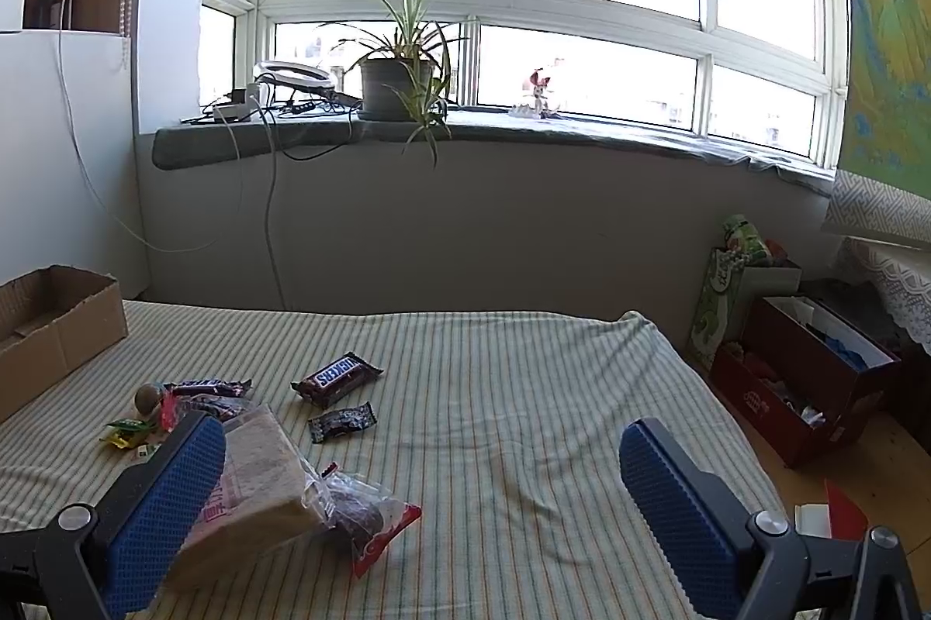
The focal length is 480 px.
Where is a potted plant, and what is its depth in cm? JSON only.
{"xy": [401, 79], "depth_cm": 78.4}
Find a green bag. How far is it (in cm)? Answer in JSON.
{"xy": [749, 240], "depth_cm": 77.7}
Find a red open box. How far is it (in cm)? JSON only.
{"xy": [804, 381], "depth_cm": 61.3}
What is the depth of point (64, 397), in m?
0.346
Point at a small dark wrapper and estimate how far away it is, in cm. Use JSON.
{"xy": [344, 421], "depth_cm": 35.0}
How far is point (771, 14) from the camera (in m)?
1.296
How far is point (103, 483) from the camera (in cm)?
26.3
